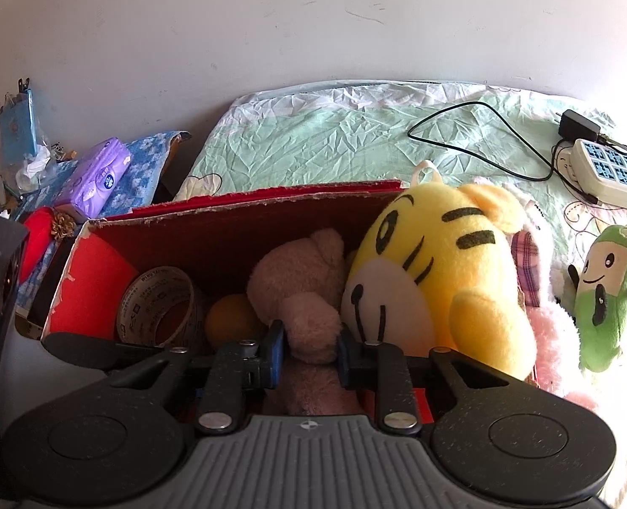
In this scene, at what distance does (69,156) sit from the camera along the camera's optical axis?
0.641 m

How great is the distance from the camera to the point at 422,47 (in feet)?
1.361

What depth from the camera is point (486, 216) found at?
11.2 cm

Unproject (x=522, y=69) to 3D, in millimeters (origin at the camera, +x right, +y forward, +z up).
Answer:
(370, 392, 325)

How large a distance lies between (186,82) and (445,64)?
0.484 meters

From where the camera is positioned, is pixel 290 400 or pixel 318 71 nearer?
pixel 290 400

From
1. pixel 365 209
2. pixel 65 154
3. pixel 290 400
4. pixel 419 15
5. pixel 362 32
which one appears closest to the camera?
pixel 290 400

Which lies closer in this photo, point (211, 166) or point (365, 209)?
point (365, 209)

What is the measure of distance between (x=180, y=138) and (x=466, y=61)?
0.541 m

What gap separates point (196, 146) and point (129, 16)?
343 millimetres

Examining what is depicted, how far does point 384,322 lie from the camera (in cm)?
12.9

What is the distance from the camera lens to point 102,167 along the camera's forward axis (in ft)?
1.436

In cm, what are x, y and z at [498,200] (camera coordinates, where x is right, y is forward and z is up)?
(7.5, 11.2, 2.2)

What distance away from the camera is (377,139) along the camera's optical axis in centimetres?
39.8

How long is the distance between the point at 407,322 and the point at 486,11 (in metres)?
0.519

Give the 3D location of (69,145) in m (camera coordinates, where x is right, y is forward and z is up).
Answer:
(-0.700, 0.663, 0.312)

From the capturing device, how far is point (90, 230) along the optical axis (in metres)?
0.208

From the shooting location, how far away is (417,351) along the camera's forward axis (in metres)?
0.112

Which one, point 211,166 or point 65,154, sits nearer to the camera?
point 211,166

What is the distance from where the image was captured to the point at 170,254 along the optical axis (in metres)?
0.236

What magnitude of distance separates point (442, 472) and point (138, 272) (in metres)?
0.297

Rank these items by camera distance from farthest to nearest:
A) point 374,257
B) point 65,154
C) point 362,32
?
1. point 65,154
2. point 362,32
3. point 374,257

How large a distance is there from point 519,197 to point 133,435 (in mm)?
287
